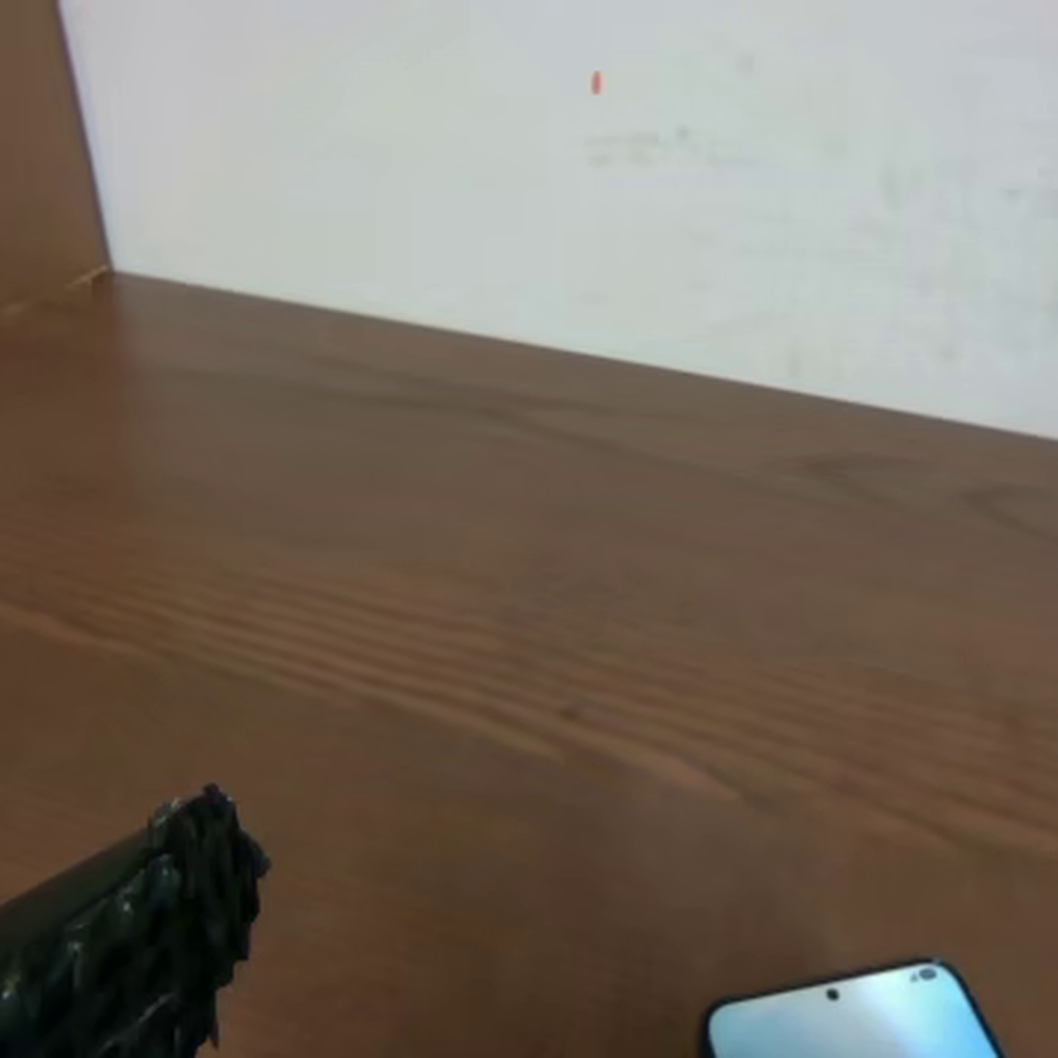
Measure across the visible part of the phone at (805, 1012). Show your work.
Real size ≈ 7.2 cm
Edge pixels: (707, 1012), (979, 1012)
Apparent size = 979 − 707 = 272 px
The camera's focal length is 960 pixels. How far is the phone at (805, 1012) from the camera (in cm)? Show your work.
Distance = focal length × real size ÷ apparent size = 960 × 7.2 ÷ 272 = 25.4 cm
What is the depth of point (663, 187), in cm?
57.1
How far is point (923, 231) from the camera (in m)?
0.553
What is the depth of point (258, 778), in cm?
30.7
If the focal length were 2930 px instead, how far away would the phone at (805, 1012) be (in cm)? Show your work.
Distance = focal length × real size ÷ apparent size = 2930 × 7.2 ÷ 272 = 77.6 cm
